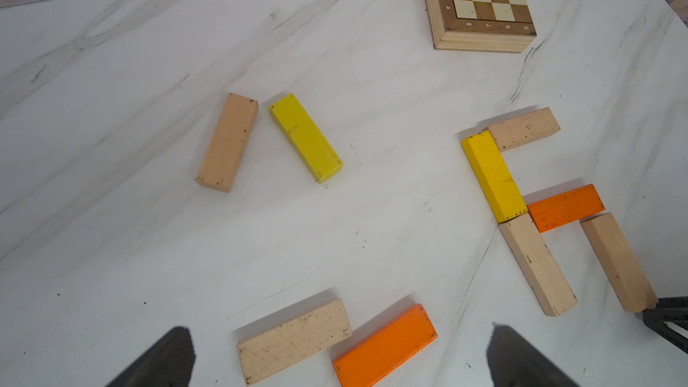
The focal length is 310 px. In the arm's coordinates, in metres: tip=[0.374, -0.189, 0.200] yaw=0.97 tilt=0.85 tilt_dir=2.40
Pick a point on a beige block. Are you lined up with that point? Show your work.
Beige block: at (311, 333)
Going straight down, the gripper lands at: (311, 315)
Gap right in the picture ~ 0.000 m
Gap up in the picture ~ -0.013 m
Picture right, in the arm's axes = (cos(yaw), sin(yaw)) = (cos(0.97), sin(0.97)) = (0.565, 0.825)
Picture up, in the arm's axes = (-sin(yaw), cos(yaw)) = (-0.825, 0.565)
Move = gap right * picture right + gap up * picture up = 0.000 * (0.565, 0.825) + (-0.013) * (-0.825, 0.565) = (0.011, -0.007) m
Goal = tip + move = (0.374, -0.189) + (0.011, -0.007) = (0.385, -0.196) m
Distance to move = sqrt(0.011**2 + (-0.007)**2) = 0.013 m
Lined up (within 0.02 m)? 0.013 < 0.02, so yes
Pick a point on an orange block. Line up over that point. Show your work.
Orange block: at (385, 351)
Going straight down, the gripper lands at: (311, 315)
Gap right in the picture ~ 0.062 m
Gap up in the picture ~ -0.027 m
Picture right, in the arm's axes = (cos(yaw), sin(yaw)) = (cos(0.97), sin(0.97)) = (0.565, 0.825)
Picture up, in the arm's axes = (-sin(yaw), cos(yaw)) = (-0.825, 0.565)
Move = gap right * picture right + gap up * picture up = 0.062 * (0.565, 0.825) + (-0.027) * (-0.825, 0.565) = (0.057, 0.036) m
Goal = tip + move = (0.374, -0.189) + (0.057, 0.036) = (0.431, -0.153) m
Distance to move = sqrt(0.057**2 + 0.036**2) = 0.067 m
Lined up to begin with (within 0.02 m)? 0.067 >= 0.02, so no
